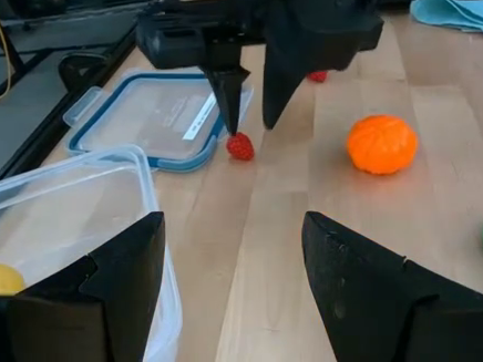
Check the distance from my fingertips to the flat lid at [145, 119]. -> approx. 32.2 cm
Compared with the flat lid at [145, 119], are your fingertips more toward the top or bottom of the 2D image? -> bottom
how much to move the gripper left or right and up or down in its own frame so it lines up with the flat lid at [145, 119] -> left: 7.8 cm; down: 3.5 cm
